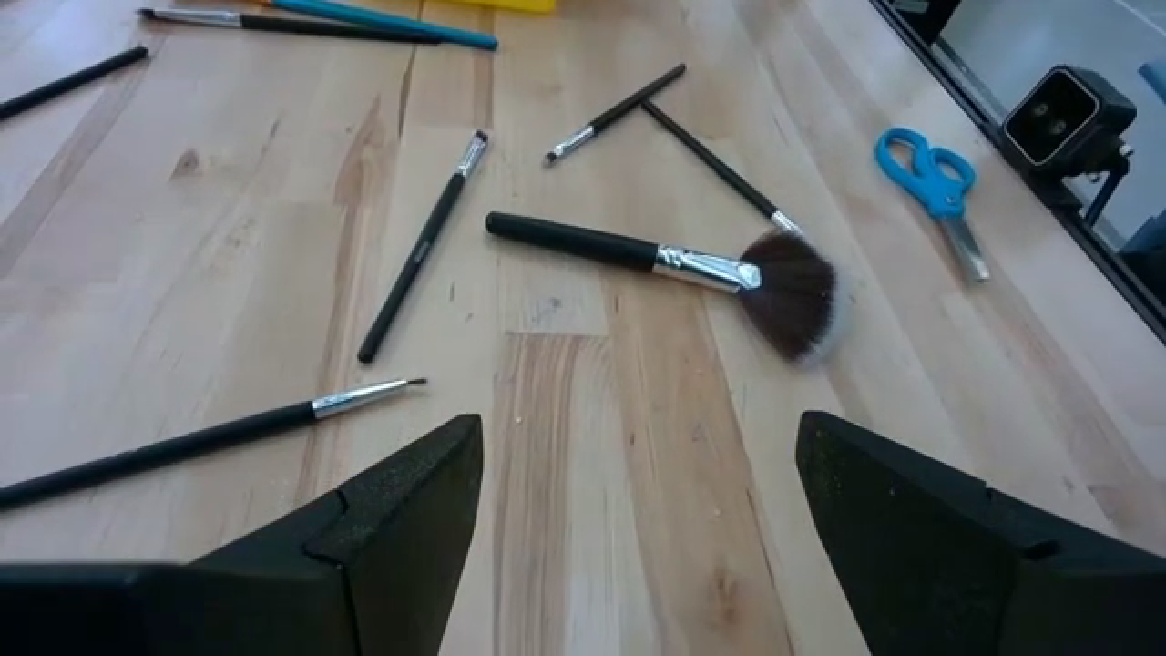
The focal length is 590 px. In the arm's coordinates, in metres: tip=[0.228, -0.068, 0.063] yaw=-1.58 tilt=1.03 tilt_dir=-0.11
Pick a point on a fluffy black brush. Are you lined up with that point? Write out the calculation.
Fluffy black brush: pixel (784, 281)
Going straight down, the gripper lands at: (579, 563)
Gap right in the image ~ 0.081 m
Gap up in the image ~ 0.113 m
Image right, in the arm's axes = (cos(yaw), sin(yaw)) = (cos(-1.58), sin(-1.58)) = (-0.009, -1.000)
Image up, in the arm's axes = (-sin(yaw), cos(yaw)) = (1.000, -0.009)
Move = gap right * image right + gap up * image up = 0.081 * (-0.009, -1.000) + 0.113 * (1.000, -0.009) = (0.112, -0.082) m
Goal = tip + move = (0.228, -0.068) + (0.112, -0.082) = (0.340, -0.150) m
Distance to move = sqrt(0.112**2 + (-0.082)**2) = 0.139 m
Lined up (within 0.02 m)? 0.139 >= 0.02, so no
